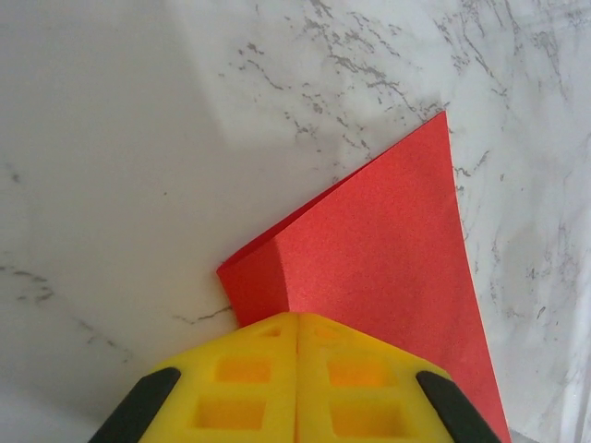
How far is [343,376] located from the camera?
0.071m

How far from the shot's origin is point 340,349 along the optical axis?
7.1cm

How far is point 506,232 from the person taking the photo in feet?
0.583

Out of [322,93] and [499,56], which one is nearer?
[322,93]

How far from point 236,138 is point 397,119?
0.185 feet

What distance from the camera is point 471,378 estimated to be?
6.84 inches

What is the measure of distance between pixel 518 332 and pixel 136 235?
9.03 inches

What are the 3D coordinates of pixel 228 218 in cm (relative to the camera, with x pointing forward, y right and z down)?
(7.8, -1.4, 0.0)

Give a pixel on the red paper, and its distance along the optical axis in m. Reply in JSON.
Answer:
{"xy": [379, 249], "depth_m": 0.111}

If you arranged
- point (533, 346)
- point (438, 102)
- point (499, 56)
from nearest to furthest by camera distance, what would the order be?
1. point (438, 102)
2. point (499, 56)
3. point (533, 346)

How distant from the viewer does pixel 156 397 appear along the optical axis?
0.182 ft

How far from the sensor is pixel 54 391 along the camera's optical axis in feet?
0.201

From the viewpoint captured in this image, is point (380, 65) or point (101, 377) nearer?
point (101, 377)

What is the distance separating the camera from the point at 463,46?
12.7 cm

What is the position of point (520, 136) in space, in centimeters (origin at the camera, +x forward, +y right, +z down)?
(17.1, 10.8, -4.0)

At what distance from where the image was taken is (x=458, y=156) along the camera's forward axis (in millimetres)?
136

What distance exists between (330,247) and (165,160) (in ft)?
0.160

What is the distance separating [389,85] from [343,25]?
23 mm
